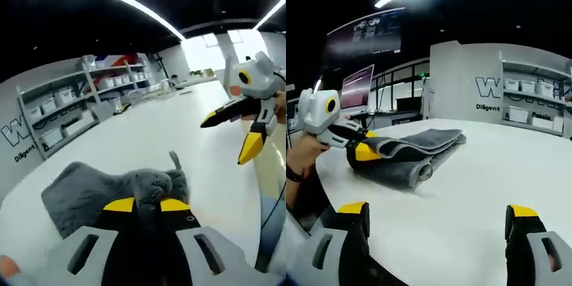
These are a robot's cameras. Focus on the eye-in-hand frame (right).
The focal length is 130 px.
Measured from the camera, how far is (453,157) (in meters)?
0.32

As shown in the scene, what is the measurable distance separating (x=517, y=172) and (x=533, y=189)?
0.07m

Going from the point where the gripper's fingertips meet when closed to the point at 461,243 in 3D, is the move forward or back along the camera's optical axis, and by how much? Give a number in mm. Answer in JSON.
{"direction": "back", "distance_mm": 28}

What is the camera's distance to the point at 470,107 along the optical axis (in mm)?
2657

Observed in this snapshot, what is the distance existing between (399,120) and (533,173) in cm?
247.6

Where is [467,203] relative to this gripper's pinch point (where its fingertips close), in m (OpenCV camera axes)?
(0.038, 0.025, 0.032)

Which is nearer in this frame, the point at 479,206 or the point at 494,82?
the point at 479,206

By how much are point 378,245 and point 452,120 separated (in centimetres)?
119.0

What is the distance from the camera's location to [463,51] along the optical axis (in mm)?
2342

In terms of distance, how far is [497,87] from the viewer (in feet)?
7.32

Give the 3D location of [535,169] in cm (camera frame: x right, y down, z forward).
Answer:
(26.4, 6.3, 22.7)

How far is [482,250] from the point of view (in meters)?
0.08

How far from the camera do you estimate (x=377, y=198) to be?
0.17 metres

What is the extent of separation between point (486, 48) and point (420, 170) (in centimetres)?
318.0

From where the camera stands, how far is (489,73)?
2234mm

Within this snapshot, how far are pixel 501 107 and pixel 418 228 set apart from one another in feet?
7.23

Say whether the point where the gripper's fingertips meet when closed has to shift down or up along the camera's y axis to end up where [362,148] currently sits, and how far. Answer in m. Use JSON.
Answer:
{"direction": "up", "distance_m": 0.052}

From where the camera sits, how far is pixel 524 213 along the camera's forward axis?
0.07 metres

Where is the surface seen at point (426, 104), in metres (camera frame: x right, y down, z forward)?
(-0.050, -0.857, 2.732)

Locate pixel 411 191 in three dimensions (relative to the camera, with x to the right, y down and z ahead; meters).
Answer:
(-0.029, 0.077, 0.190)

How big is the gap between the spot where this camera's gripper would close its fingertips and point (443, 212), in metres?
0.04

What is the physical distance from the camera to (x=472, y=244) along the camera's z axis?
0.306 feet

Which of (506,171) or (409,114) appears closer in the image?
(506,171)

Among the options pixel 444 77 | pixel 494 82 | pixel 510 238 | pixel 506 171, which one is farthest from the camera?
pixel 444 77

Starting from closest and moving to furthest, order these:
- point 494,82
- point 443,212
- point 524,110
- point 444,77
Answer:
point 443,212 → point 524,110 → point 494,82 → point 444,77

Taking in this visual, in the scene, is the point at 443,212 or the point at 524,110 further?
the point at 524,110

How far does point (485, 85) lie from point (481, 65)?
1.600ft
